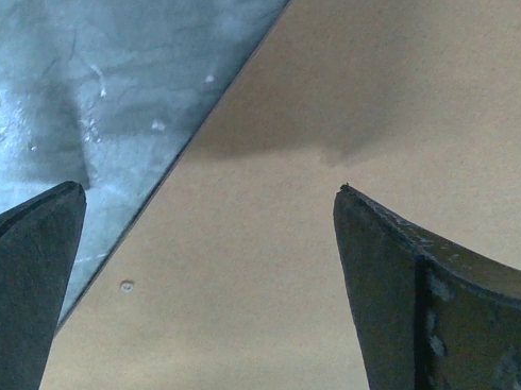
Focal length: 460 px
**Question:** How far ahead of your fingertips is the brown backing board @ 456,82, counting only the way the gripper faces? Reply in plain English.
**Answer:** The axial distance from the jaws to the brown backing board @ 456,82 is 3.3 cm.

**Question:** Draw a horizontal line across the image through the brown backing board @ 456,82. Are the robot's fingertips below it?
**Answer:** Yes.

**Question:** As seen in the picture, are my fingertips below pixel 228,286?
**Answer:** No.

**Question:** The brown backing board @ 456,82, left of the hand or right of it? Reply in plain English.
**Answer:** With respect to the fingers, the brown backing board @ 456,82 is located on the right.

